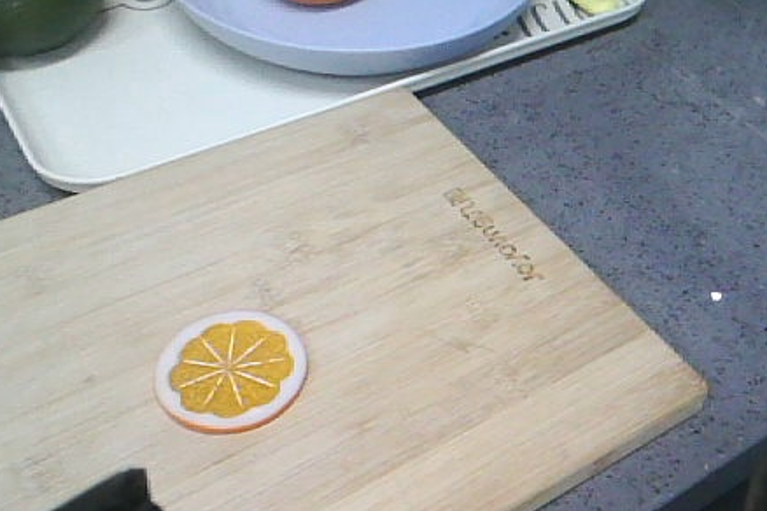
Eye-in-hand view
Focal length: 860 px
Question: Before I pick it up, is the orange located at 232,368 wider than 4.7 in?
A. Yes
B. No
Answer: B

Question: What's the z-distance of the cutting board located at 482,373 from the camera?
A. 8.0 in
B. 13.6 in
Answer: B

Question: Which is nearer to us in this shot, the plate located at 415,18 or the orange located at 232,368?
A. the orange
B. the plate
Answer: A

